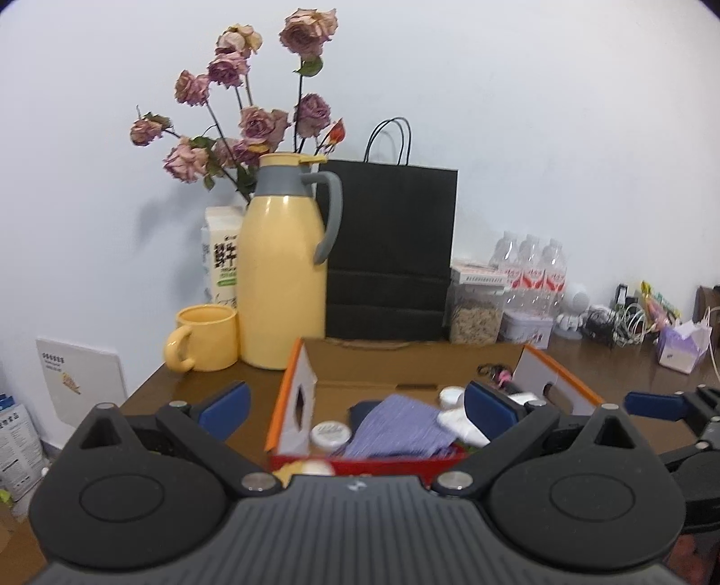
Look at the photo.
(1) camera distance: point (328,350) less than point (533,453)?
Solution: No
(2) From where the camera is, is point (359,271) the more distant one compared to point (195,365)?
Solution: Yes
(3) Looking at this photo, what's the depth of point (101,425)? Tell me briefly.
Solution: It's roughly 7.1 centimeters from the lens.
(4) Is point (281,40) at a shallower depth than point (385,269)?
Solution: Yes
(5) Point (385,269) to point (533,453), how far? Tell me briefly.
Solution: Around 53.9 centimeters, point to point.
